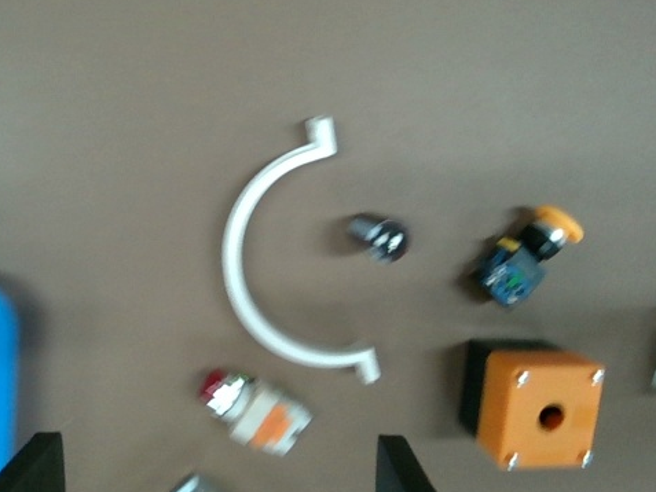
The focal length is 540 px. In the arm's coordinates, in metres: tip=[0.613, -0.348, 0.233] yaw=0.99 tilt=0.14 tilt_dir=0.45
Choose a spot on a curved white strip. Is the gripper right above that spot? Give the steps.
Curved white strip: at (274, 340)
Going straight down, the gripper lands at: (201, 297)
Offset right in the picture ≈ 0.050 m
Offset up in the picture ≈ -0.029 m
Picture right, in the arm's axes = (cos(yaw), sin(yaw)) = (cos(0.99), sin(0.99)) = (0.549, 0.836)
Picture up, in the arm's axes = (-sin(yaw), cos(yaw)) = (-0.836, 0.549)
Move = offset right · picture right + offset up · picture up = 0.050 · (0.549, 0.836) + (-0.029) · (-0.836, 0.549) = (0.052, 0.026) m
New position = tip + move = (0.613, -0.348) + (0.052, 0.026) = (0.665, -0.322) m
Length of the move = √(0.052² + 0.026²) = 0.058 m
Lined up (within 0.02 m)? 0.058 ≥ 0.02, so no
